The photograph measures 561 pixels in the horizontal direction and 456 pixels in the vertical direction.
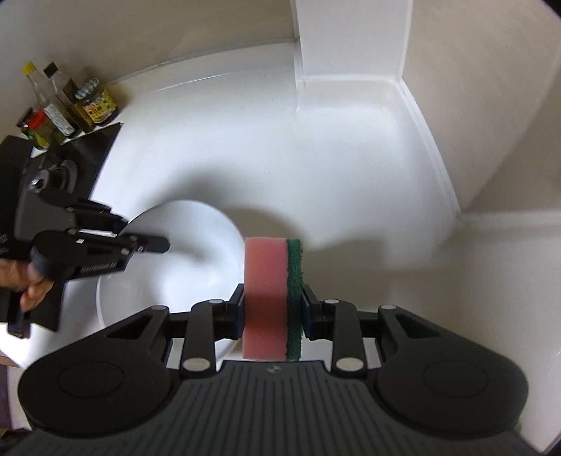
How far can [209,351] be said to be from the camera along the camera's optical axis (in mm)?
64

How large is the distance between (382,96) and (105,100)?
1.657 ft

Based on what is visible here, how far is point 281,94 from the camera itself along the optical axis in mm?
374

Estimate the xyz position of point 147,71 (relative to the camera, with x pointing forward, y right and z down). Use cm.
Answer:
(40.7, -24.7, -31.1)

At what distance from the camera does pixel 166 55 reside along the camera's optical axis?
39.0 centimetres

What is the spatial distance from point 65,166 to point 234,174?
37.1 cm

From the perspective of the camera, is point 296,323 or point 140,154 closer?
point 296,323

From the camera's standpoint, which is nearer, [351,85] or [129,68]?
[351,85]

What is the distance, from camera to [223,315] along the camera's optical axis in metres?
0.098

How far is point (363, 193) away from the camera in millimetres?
290

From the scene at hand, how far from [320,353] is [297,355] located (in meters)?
0.122

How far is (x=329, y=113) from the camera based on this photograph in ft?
1.137

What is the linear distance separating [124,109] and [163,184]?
26.0 centimetres

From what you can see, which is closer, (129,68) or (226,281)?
(226,281)

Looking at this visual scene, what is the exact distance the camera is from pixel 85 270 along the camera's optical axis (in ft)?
0.527

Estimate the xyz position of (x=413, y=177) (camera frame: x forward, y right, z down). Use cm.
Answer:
(28.3, 17.1, -6.3)

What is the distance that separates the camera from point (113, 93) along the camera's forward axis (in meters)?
0.431

